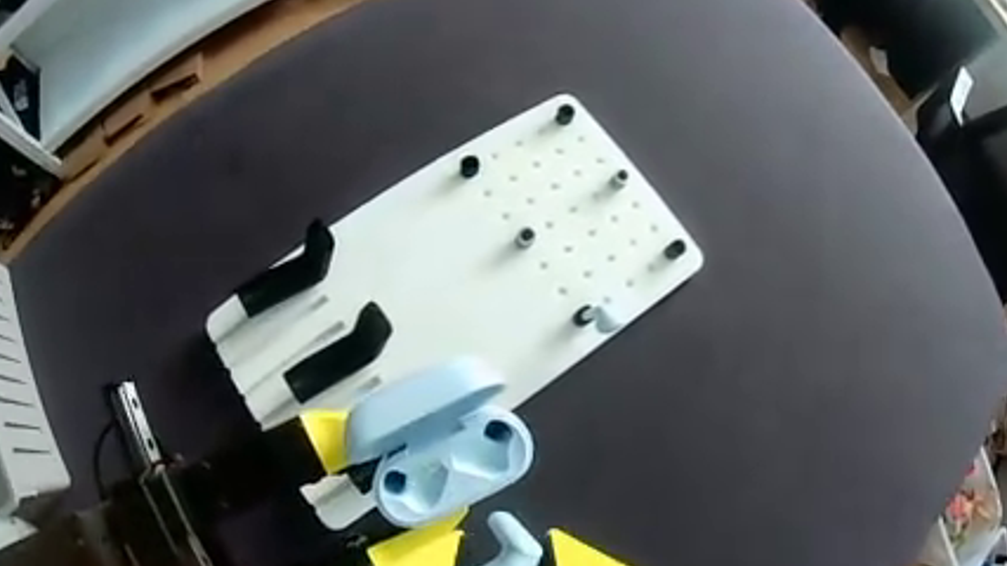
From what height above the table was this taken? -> The camera is at 298 mm.
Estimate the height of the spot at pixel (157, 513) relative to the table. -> It's 158 mm up.
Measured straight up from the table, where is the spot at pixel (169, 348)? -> It's 0 mm up.
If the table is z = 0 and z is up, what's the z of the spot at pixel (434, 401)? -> Its height is 167 mm.
